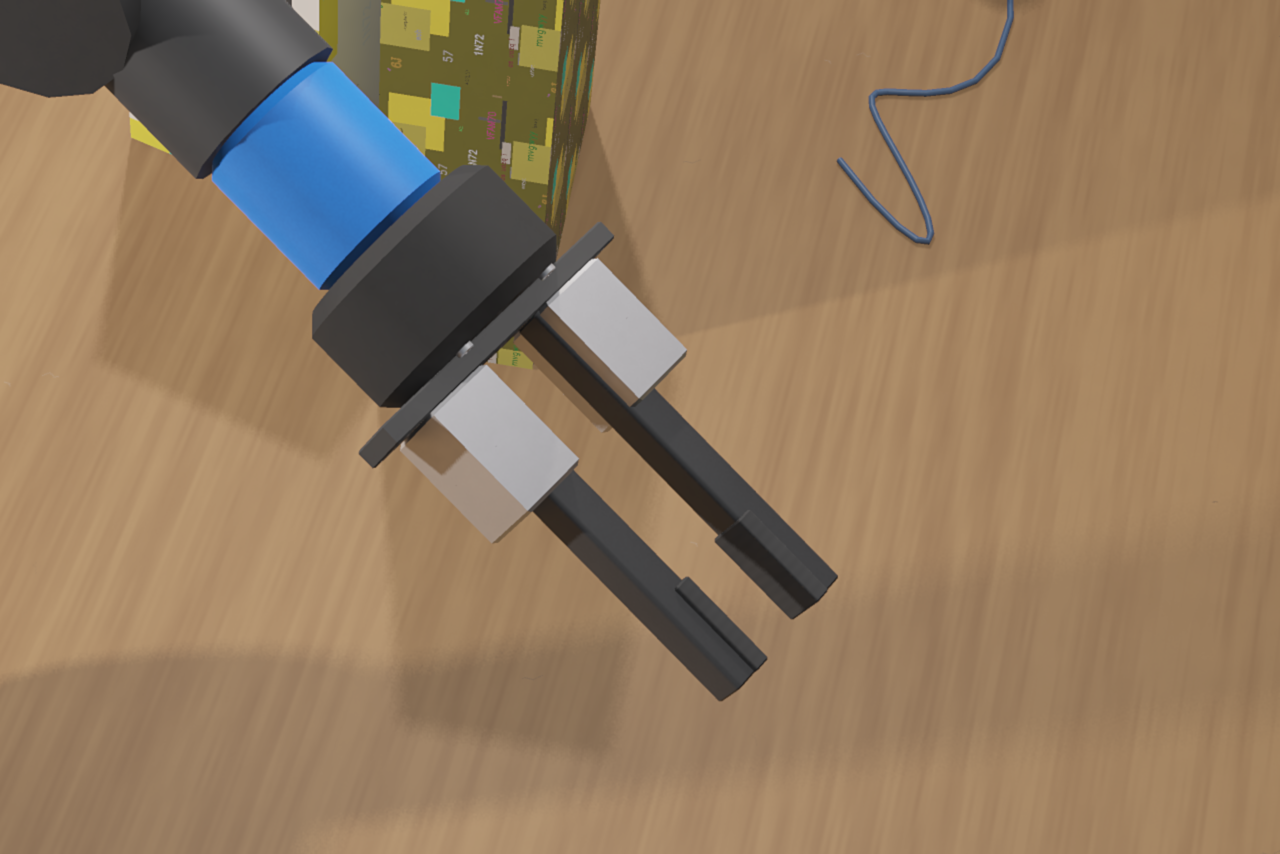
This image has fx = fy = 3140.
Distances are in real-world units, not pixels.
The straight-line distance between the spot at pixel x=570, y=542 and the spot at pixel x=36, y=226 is 2 ft.
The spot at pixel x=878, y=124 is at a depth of 4 ft.
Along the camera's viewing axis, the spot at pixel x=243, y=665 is 4 ft out.
